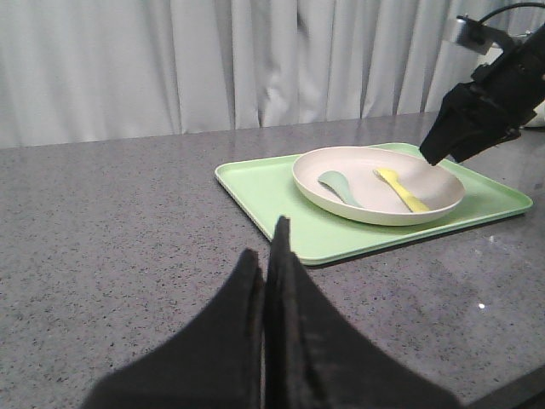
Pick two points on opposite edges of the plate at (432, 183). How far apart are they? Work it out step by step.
Physical size: about 21.1 cm
Edge pixels: (292, 172), (461, 200)
Size in pixels = sqrt((461 - 292)^2 + (200 - 172)^2) = 171 px
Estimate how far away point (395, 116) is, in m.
0.99
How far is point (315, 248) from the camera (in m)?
0.44
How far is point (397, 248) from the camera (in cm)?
45.8
